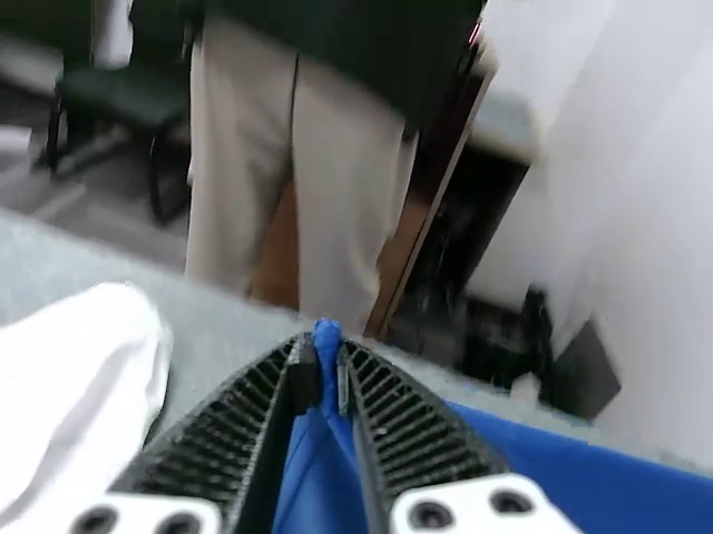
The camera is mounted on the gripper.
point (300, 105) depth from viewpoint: 743 mm.
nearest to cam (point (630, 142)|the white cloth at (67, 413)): The white cloth at (67, 413).
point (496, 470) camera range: 84 mm.
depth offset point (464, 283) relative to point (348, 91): 951 mm.
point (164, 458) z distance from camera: 85 mm.
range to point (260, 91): 754 mm.
